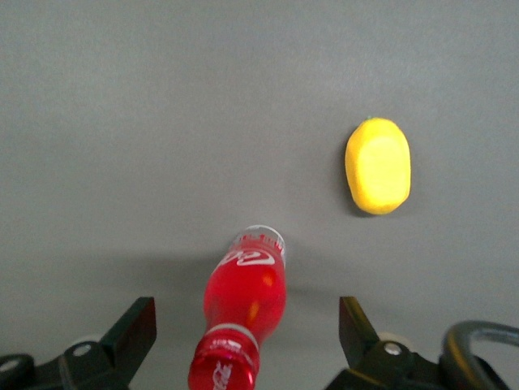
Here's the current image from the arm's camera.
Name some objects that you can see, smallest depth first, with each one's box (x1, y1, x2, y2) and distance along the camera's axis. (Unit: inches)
1. red plastic bottle: [188, 225, 286, 390]; 6.6 in
2. yellow lemon: [345, 118, 411, 214]; 9.9 in

